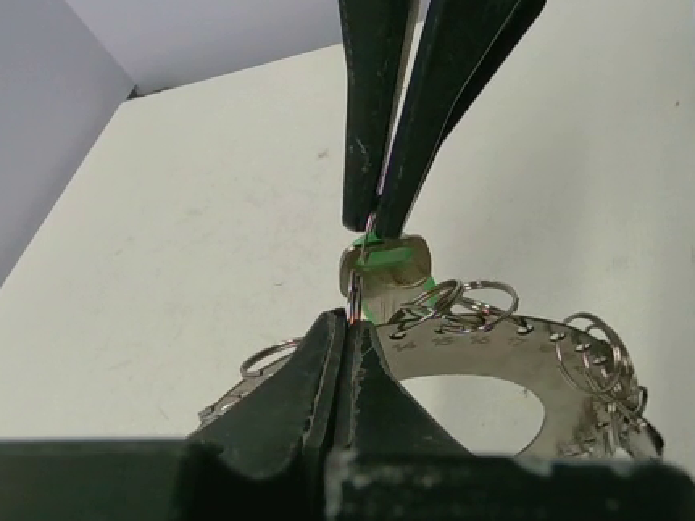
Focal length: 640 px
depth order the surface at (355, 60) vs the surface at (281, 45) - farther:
surface at (281, 45)
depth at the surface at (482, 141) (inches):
20.0
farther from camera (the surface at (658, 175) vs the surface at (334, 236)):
surface at (334, 236)
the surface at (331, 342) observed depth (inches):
4.9
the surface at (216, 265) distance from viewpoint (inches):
22.1
